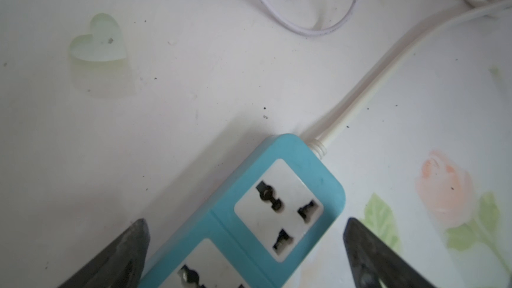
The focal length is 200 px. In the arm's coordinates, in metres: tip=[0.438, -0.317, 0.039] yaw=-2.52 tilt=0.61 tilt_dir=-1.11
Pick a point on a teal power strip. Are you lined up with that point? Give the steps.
Teal power strip: pixel (279, 211)
Where the gripper would land if lowered vertically: (248, 227)
Gap right in the picture ≈ 0.017 m
Gap up in the picture ≈ 0.006 m
Picture right, in the arm's axes = (cos(yaw), sin(yaw)) = (cos(-2.52), sin(-2.52)) = (-0.813, -0.582)
Picture up, in the arm's axes = (-sin(yaw), cos(yaw)) = (0.582, -0.813)
Move = gap right × picture right + gap up × picture up = 0.017 × (-0.813, -0.582) + 0.006 × (0.582, -0.813) = (-0.010, -0.015) m
Goal = tip + move = (0.438, -0.317) + (-0.010, -0.015) = (0.428, -0.332) m
Length of the move = √((-0.010)² + (-0.015)²) = 0.018 m
Lined up (within 0.02 m)? 0.018 < 0.02, so yes
